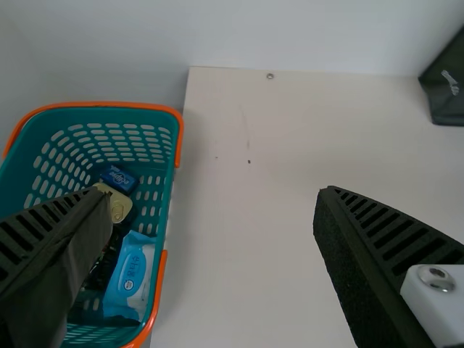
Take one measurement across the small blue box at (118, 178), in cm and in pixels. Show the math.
True span ≈ 8.1 cm
Endpoints: (103, 170), (134, 188)
Span in pixels = √((134 − 103)² + (188 − 170)²) = 36 px
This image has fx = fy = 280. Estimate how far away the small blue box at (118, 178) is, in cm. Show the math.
Distance = focal length × true span / span in pixels = 280 × 8.1 / 36 = 63.0 cm
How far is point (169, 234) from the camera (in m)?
0.438
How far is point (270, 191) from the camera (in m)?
0.474
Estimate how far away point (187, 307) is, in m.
0.393
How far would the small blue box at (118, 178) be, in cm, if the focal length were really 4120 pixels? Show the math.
Distance = focal length × true span / span in pixels = 4120 × 8.1 / 36 = 927.0 cm
